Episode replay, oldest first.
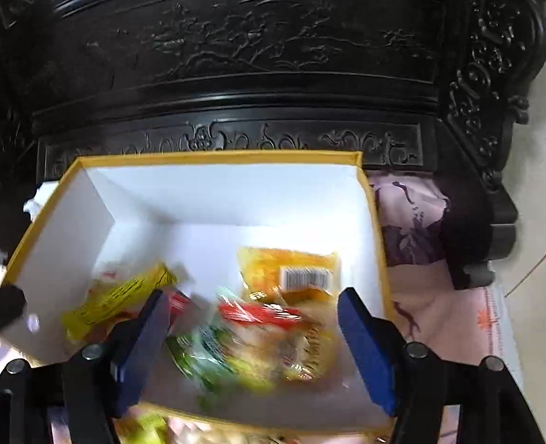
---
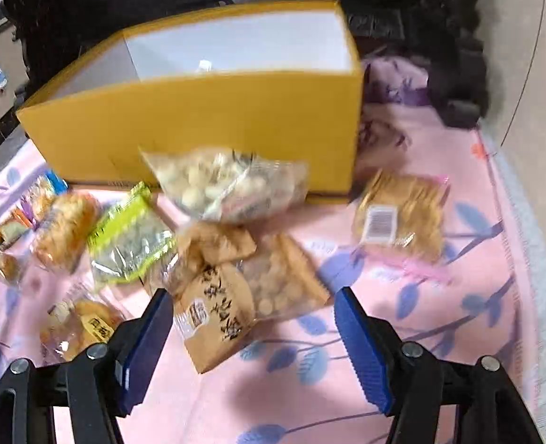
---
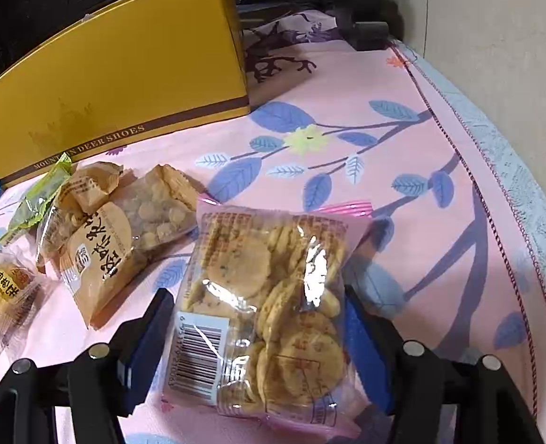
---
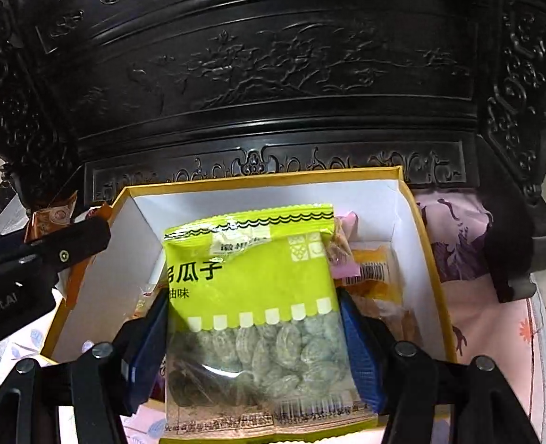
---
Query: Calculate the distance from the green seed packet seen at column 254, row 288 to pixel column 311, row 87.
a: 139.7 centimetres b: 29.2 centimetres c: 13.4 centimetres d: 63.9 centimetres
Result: b: 29.2 centimetres
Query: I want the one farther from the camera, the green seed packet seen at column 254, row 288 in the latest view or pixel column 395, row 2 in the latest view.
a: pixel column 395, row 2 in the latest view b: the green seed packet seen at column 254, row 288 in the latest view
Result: a: pixel column 395, row 2 in the latest view
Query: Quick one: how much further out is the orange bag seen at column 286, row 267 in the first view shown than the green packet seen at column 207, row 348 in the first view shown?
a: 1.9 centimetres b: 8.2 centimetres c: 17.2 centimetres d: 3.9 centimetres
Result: d: 3.9 centimetres
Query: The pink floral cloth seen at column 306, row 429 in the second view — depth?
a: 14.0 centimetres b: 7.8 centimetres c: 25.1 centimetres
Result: a: 14.0 centimetres
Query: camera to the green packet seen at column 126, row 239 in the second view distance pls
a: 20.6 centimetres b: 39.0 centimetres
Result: a: 20.6 centimetres
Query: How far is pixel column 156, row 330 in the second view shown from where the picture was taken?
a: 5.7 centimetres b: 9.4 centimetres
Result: b: 9.4 centimetres
